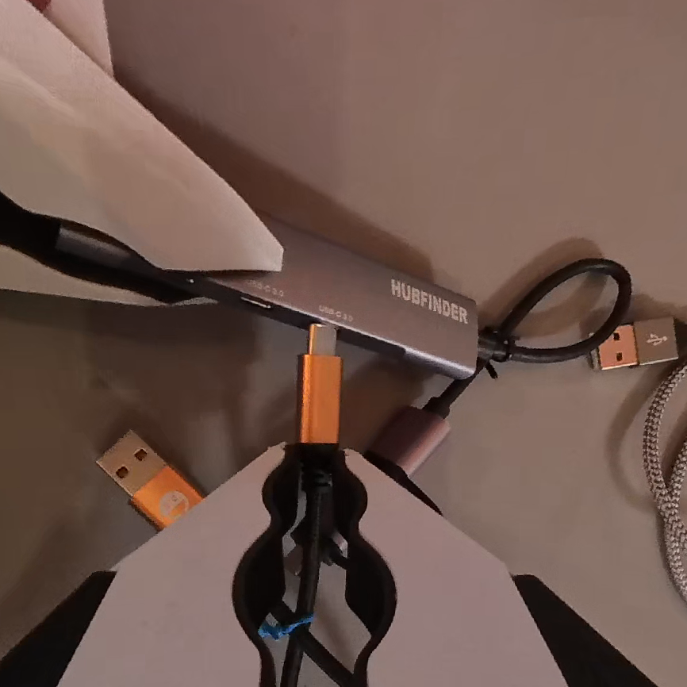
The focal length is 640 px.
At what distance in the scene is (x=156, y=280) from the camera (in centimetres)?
13.9

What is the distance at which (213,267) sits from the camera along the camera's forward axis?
13.3cm

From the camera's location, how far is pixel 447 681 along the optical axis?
0.07 m

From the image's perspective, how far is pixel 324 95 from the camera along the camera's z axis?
19.4 cm

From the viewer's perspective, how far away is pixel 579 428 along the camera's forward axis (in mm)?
199

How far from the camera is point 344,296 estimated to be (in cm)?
15.6

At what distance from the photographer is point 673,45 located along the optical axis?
22.7 cm

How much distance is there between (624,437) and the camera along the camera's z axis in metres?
0.20

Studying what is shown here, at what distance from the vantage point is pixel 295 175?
18.8cm
